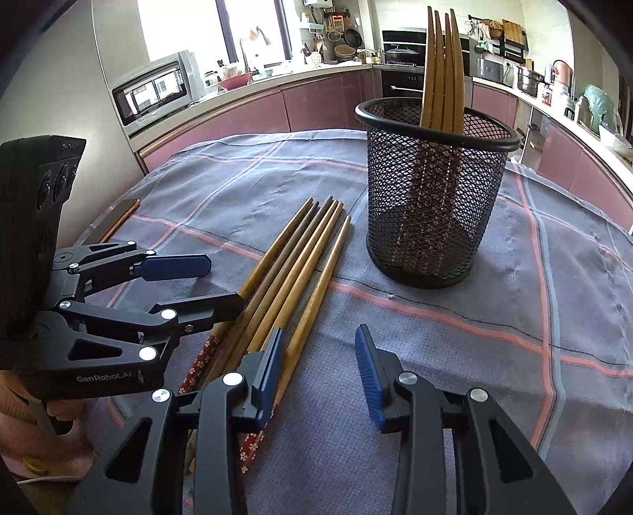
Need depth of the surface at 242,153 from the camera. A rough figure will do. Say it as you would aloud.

three hundred thirty-five millimetres

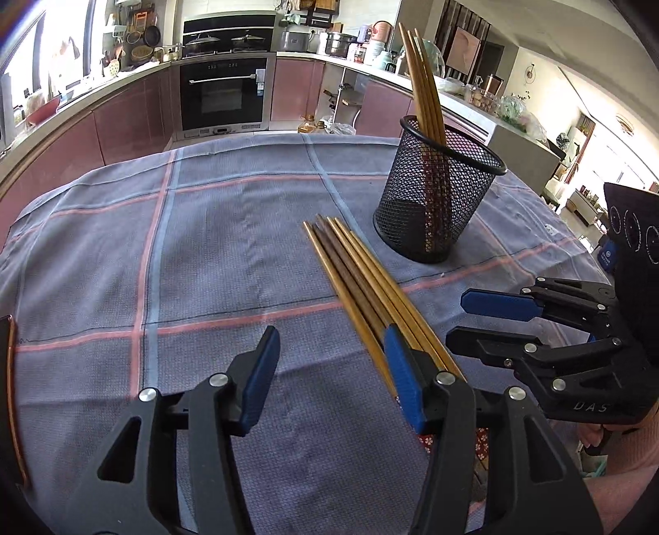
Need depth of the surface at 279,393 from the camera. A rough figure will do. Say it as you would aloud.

one hundred eighteen millimetres

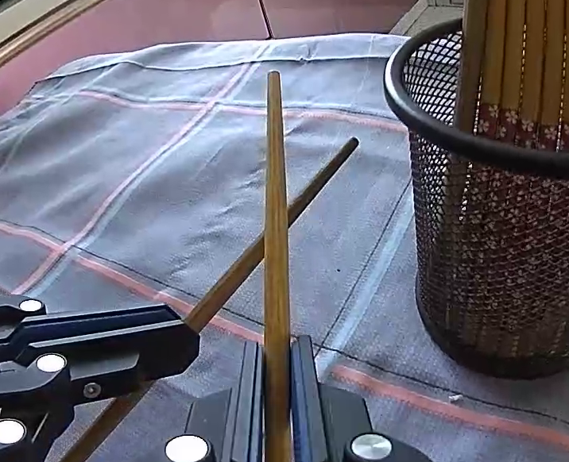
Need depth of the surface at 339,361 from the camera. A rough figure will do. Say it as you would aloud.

one hundred seventy-eight millimetres

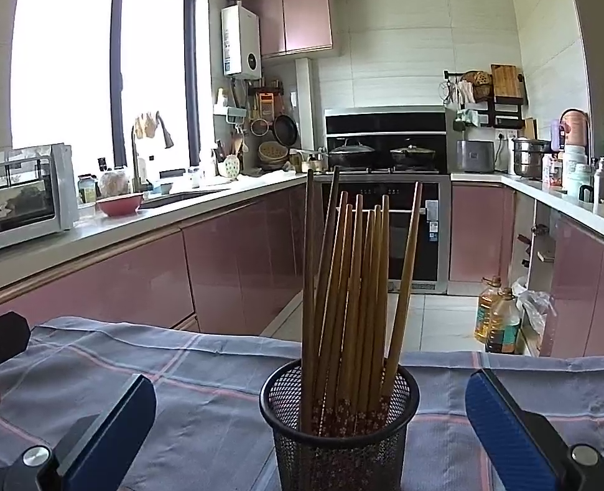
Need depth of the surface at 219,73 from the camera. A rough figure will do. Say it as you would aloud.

two thousand four hundred thirteen millimetres

